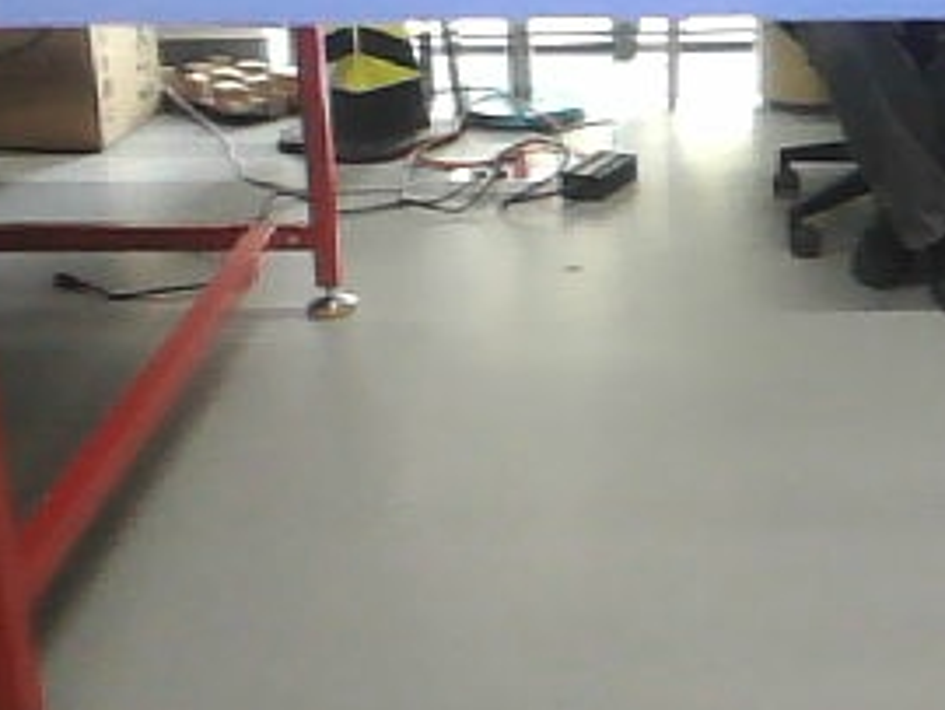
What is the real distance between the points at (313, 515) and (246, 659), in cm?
30.9
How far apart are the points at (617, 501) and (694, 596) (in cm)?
25.4
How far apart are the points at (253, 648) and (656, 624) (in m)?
0.440
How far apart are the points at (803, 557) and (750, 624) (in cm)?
13.5
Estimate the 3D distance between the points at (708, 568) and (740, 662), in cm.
20.5
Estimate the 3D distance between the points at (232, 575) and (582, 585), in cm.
40.9
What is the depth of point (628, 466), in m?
2.278
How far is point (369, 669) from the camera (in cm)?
179.4
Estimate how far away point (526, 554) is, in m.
2.024
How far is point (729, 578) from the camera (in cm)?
196.6
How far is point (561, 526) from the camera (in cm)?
206.1
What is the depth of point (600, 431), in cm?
240.2
